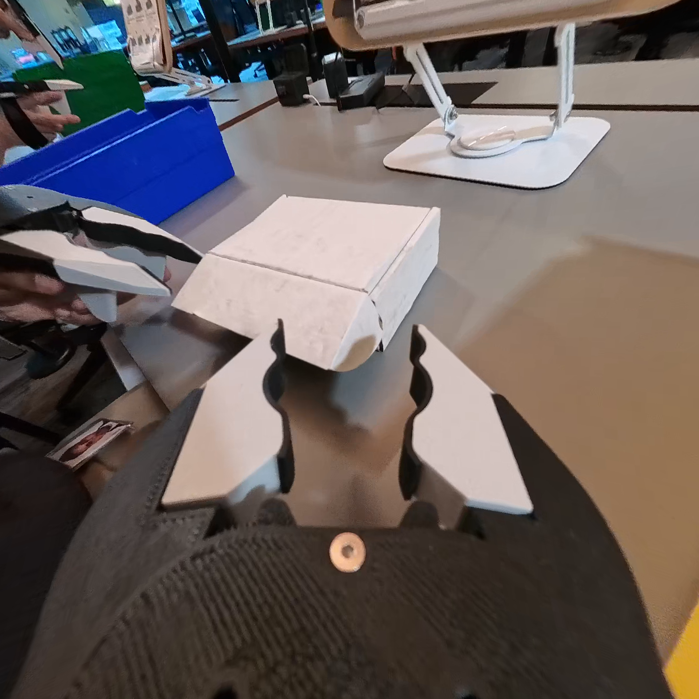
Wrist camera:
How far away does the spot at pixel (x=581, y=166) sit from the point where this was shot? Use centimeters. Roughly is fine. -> 30 cm
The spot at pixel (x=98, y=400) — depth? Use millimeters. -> 1258 mm
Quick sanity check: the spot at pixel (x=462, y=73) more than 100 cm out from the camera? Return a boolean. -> false
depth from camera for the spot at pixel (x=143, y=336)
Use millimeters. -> 289 mm
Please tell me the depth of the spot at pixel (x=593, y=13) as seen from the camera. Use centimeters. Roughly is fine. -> 20 cm
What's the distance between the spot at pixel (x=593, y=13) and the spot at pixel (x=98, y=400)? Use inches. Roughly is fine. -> 67 in
